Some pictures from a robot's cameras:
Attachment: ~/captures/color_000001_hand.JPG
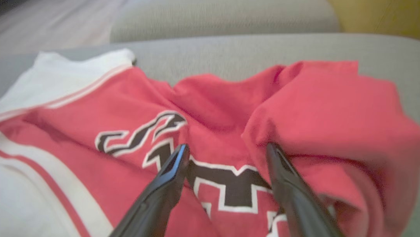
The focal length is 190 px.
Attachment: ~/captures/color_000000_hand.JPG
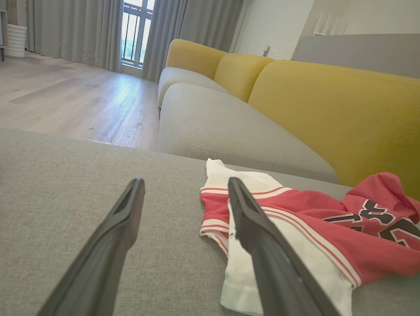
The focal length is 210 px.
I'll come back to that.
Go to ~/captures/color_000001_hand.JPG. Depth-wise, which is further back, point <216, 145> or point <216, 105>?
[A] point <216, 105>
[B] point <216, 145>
A

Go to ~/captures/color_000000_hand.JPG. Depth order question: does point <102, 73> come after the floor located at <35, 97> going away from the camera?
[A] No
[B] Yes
B

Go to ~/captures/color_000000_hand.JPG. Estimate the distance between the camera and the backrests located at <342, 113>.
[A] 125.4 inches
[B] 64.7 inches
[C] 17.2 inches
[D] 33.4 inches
D

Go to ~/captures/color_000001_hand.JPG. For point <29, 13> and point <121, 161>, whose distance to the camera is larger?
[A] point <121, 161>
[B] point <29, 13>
B

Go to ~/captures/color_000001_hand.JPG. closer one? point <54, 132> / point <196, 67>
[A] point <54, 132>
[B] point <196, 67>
A

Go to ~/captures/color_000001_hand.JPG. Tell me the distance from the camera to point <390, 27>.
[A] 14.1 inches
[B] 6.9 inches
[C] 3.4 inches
A

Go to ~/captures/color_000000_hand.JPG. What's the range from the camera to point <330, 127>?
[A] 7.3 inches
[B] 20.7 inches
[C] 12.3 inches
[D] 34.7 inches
D

